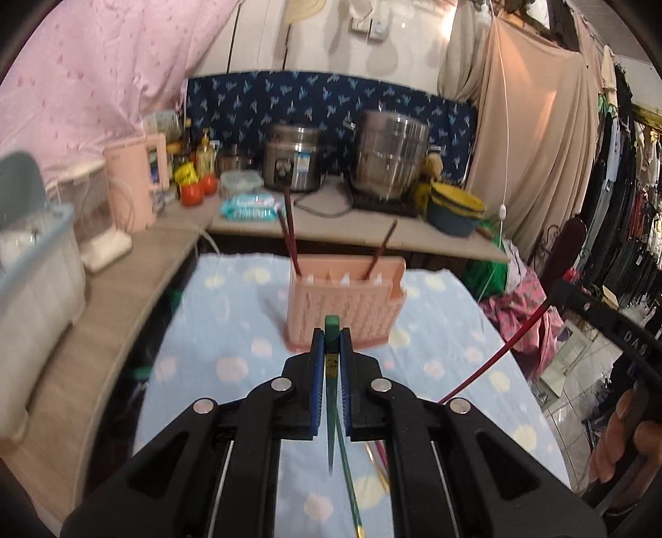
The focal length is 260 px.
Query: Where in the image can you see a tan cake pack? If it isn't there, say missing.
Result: missing
